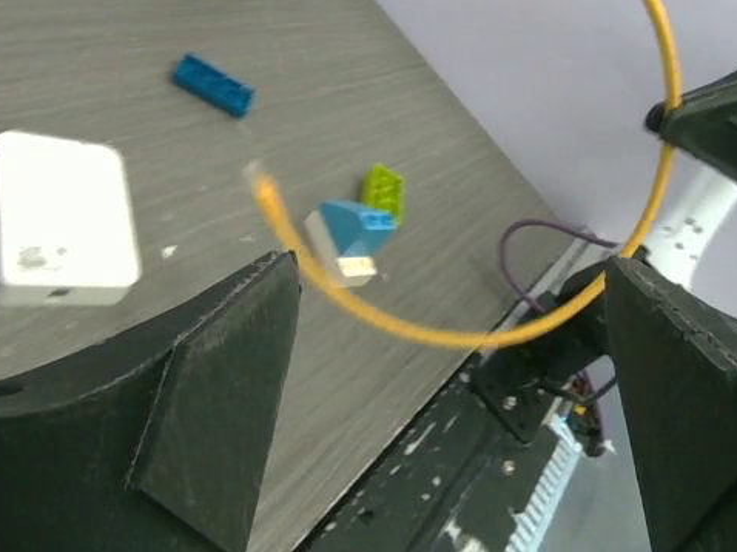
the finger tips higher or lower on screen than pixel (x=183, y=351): higher
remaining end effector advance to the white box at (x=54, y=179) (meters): 0.167
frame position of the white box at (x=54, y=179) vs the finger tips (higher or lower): higher
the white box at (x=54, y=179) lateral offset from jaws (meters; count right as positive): -0.232
